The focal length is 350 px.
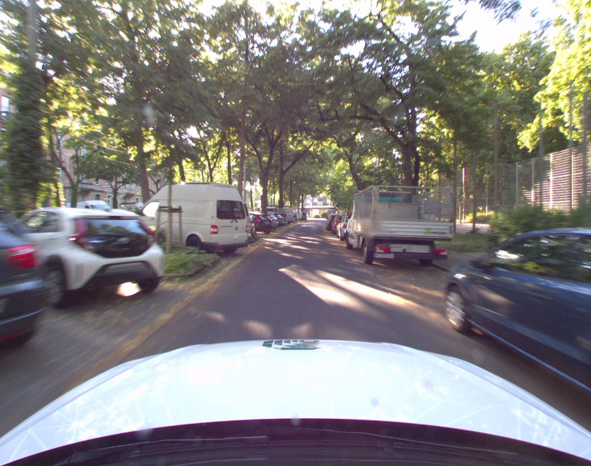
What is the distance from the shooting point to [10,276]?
3.33 meters

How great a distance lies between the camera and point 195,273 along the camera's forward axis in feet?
26.2

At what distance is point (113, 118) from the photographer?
28.8 feet

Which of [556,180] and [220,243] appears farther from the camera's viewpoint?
[556,180]

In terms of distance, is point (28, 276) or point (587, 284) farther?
point (28, 276)

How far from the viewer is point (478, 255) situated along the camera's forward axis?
4040 millimetres

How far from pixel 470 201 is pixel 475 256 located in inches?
640

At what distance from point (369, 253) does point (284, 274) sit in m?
3.13

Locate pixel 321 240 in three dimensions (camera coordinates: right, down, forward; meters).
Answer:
(1.40, 0.38, 19.00)

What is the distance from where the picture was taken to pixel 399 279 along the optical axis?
819 centimetres

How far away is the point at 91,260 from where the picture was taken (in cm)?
518

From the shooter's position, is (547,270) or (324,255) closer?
(547,270)

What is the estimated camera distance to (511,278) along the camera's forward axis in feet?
11.3

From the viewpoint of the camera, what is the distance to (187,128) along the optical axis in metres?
9.53

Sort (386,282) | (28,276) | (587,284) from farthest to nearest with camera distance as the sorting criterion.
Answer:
(386,282) → (28,276) → (587,284)

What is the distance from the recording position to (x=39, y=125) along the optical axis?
34.1 feet

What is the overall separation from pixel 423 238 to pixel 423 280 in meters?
1.57

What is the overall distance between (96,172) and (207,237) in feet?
102

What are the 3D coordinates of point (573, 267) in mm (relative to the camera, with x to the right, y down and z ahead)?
(2230, 266, 2883)

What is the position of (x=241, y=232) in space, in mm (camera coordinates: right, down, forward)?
(-1899, -47, 12155)

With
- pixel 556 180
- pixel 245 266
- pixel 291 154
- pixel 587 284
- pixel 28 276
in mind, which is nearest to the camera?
pixel 587 284

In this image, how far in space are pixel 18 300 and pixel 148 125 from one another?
221 inches

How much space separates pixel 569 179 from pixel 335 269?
10.6 metres
